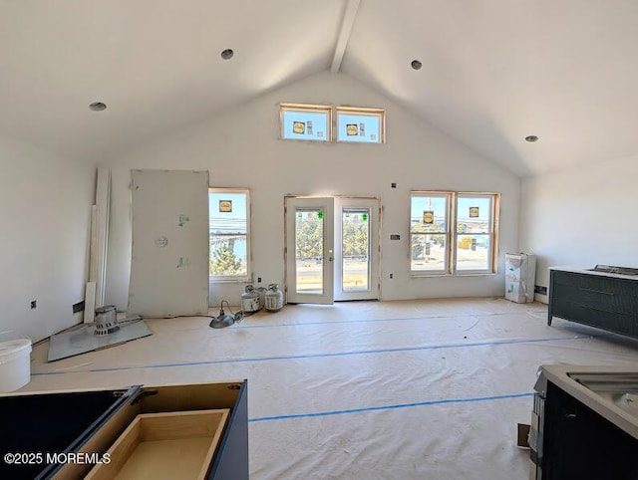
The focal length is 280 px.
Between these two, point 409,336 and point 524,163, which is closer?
point 409,336

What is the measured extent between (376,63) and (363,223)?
107 inches

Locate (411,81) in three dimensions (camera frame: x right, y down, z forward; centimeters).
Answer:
(152, -261, 467)

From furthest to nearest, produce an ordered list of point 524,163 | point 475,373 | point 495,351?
point 524,163 → point 495,351 → point 475,373

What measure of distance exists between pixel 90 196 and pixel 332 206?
3920 millimetres

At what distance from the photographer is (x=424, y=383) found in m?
2.61

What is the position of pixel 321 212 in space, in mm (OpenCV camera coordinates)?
(46, -501, 5188)

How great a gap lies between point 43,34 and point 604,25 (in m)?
5.05

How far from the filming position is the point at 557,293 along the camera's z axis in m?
4.08

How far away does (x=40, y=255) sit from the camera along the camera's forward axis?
354 centimetres

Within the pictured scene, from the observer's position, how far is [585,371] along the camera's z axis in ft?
3.49

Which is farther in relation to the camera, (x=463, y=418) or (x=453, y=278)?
(x=453, y=278)

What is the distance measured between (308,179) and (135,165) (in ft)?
9.69

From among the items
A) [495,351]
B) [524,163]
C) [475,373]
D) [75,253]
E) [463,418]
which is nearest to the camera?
[463,418]

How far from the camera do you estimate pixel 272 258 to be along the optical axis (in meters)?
5.22

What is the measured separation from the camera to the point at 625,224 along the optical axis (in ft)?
13.6

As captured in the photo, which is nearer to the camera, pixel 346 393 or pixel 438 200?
pixel 346 393

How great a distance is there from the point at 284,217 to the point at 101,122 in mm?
2919

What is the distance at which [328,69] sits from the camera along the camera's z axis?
526 centimetres

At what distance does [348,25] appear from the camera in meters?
4.11

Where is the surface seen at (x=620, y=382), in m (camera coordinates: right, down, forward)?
(1.10, 0.52, 1.04)

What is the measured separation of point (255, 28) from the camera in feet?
11.3

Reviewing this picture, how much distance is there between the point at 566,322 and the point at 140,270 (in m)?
6.68
